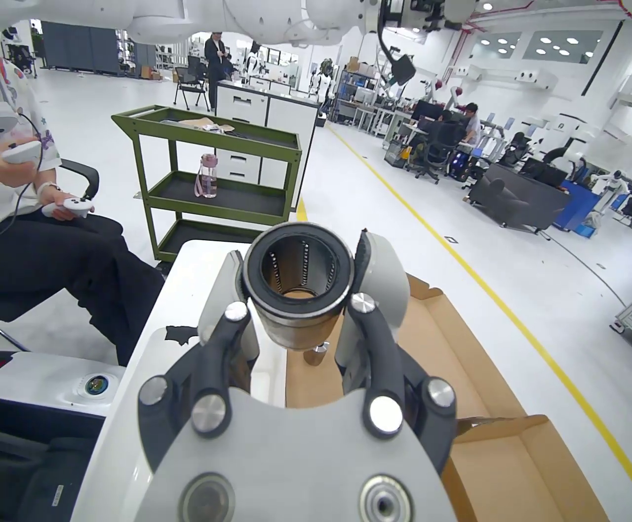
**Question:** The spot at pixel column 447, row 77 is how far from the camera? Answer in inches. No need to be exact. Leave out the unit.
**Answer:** 211

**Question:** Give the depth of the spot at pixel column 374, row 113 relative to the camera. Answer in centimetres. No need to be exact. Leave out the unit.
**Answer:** 529

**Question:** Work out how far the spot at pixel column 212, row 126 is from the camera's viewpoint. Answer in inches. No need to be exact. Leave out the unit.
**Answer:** 40

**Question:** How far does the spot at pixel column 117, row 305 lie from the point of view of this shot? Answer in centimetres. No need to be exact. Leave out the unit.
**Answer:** 57

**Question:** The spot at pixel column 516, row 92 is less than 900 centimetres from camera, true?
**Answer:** yes

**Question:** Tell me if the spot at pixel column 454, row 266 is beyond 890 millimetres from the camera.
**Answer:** yes

